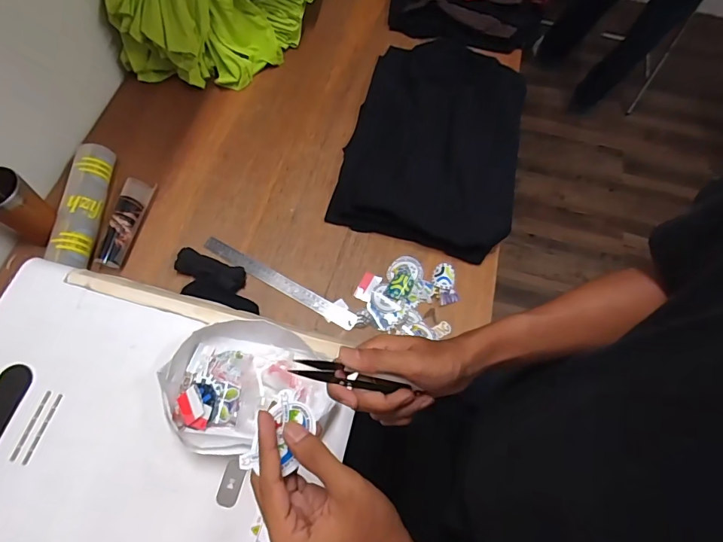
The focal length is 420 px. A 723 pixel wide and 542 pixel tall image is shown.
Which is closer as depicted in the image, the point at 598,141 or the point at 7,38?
the point at 7,38

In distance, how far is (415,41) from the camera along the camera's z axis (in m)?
1.046

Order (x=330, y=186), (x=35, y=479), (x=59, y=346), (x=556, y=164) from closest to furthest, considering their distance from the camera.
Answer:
(x=35, y=479)
(x=59, y=346)
(x=330, y=186)
(x=556, y=164)

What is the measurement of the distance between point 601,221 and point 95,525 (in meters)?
1.951

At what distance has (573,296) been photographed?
0.420m

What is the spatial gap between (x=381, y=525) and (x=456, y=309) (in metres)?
0.522

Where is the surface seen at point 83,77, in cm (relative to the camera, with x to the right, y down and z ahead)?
(-60.9, -42.4, 92.1)

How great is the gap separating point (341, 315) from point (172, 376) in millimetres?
322

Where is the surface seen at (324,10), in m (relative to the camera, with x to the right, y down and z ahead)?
(-0.092, -0.659, 1.059)

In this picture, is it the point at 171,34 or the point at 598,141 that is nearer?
the point at 171,34

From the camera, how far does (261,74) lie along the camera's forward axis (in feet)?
3.184

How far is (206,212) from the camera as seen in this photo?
0.837 meters

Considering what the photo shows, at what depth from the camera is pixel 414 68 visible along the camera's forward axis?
0.974 metres

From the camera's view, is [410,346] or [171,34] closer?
[410,346]

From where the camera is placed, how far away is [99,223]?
2.565ft

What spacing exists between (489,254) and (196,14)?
763mm

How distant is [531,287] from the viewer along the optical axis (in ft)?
5.436

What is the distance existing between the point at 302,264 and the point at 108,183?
1.385ft

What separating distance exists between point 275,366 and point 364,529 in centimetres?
28.4

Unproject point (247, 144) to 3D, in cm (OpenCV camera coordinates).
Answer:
(-23.9, -26.6, 88.0)

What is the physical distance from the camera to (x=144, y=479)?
499 millimetres

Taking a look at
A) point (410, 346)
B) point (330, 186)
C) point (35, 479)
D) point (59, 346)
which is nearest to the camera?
point (410, 346)

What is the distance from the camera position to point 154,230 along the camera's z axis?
0.805 metres
